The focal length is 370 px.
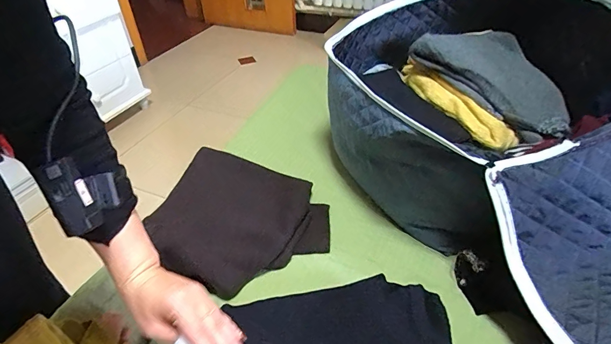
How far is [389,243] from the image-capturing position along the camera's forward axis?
25.89 inches

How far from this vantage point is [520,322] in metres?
0.49

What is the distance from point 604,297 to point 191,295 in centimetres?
49.0

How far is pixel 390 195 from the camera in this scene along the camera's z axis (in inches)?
26.60

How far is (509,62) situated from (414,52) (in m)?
0.22

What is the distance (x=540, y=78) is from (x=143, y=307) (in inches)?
35.95

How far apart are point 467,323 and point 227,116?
5.866 ft

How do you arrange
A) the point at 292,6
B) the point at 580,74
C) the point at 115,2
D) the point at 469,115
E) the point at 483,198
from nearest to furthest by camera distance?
the point at 483,198 → the point at 469,115 → the point at 580,74 → the point at 115,2 → the point at 292,6

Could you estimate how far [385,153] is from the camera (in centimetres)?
61.5

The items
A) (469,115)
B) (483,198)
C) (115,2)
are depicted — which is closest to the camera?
(483,198)

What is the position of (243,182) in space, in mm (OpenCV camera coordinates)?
(-120, 20, 723)

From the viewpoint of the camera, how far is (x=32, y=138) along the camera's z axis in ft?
1.20

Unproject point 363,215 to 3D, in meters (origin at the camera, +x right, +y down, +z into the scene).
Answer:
(0.110, 0.083, 0.708)

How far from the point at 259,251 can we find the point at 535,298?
402 millimetres

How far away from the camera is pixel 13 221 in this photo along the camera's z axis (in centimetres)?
54.8

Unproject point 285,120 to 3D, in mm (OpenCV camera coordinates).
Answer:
(-49, -129, 932)

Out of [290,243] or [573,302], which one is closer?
[573,302]

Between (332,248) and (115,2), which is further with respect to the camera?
(115,2)

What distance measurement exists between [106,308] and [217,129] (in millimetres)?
1595

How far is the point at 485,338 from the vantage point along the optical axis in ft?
1.74

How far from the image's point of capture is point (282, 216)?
26.65 inches

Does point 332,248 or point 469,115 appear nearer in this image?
point 332,248

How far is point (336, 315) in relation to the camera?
1.583 feet
